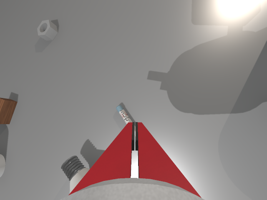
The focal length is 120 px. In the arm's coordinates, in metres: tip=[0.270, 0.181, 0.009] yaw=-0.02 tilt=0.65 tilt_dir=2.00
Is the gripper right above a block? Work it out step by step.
Block: at (6, 110)
Going straight down, the gripper lands at: (151, 125)
Gap right in the image ≈ -0.338 m
Gap up in the image ≈ 0.027 m
Image right, in the arm's axes = (cos(yaw), sin(yaw)) = (cos(-0.02), sin(-0.02)) = (1.000, -0.020)
Image up, in the arm's axes = (-sin(yaw), cos(yaw)) = (0.020, 1.000)
Move = gap right * image right + gap up * image up = -0.338 * (1.000, -0.020) + 0.027 * (0.020, 1.000) = (-0.337, 0.034) m
New position = tip + move = (0.270, 0.181) + (-0.337, 0.034) = (-0.067, 0.215) m
Distance to move = sqrt((-0.337)^2 + 0.034^2) = 0.339 m
Lined up (within 0.02 m)? 0.339 >= 0.02, so no
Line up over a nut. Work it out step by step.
Nut: at (49, 31)
Going straight down, the gripper lands at: (151, 125)
Gap right in the image ≈ -0.232 m
Gap up in the image ≈ 0.208 m
Image right, in the arm's axes = (cos(yaw), sin(yaw)) = (cos(-0.02), sin(-0.02)) = (1.000, -0.020)
Image up, in the arm's axes = (-sin(yaw), cos(yaw)) = (0.020, 1.000)
Move = gap right * image right + gap up * image up = -0.232 * (1.000, -0.020) + 0.208 * (0.020, 1.000) = (-0.228, 0.213) m
New position = tip + move = (0.270, 0.181) + (-0.228, 0.213) = (0.042, 0.394) m
Distance to move = sqrt((-0.228)^2 + 0.213^2) = 0.312 m
Lined up before moving (within 0.02 m)? 0.312 >= 0.02, so no
